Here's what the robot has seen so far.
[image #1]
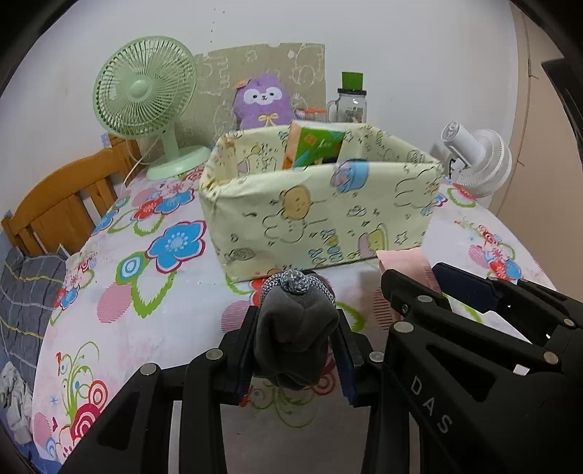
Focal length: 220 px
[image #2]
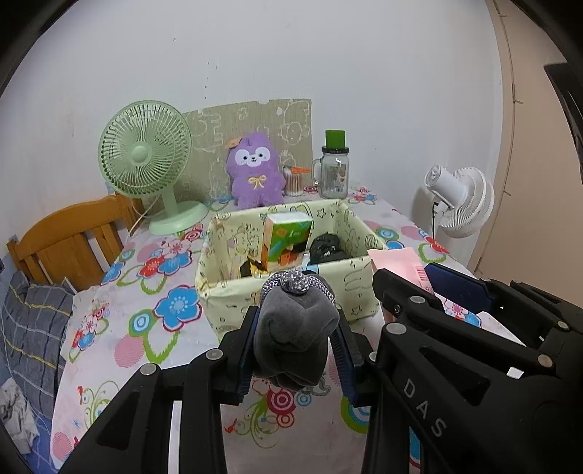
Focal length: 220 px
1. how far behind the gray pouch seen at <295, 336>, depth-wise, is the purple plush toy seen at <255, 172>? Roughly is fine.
Something like 44 centimeters.
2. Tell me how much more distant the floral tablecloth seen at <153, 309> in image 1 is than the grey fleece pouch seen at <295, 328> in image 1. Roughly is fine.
Roughly 10 centimeters.
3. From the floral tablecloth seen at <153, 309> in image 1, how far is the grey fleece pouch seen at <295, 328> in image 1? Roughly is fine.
It comes to 17 centimeters.
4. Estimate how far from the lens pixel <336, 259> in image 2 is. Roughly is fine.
That's 26 centimeters.
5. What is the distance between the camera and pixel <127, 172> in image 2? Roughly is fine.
About 34 centimeters from the camera.
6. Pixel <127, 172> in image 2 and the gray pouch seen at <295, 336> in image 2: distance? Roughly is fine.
Looks like 47 centimeters.
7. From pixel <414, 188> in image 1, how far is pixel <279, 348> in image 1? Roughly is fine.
16 centimeters or so.
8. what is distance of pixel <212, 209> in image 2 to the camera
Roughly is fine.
Close to 59 centimeters.
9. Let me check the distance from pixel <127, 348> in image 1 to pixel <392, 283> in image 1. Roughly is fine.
It's about 22 centimeters.
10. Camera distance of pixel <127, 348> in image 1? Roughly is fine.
15 centimeters or so.
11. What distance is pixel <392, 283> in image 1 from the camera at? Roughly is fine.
I'd estimate 12 centimeters.
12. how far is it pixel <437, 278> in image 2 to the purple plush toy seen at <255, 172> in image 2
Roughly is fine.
Around 49 centimeters, point to point.
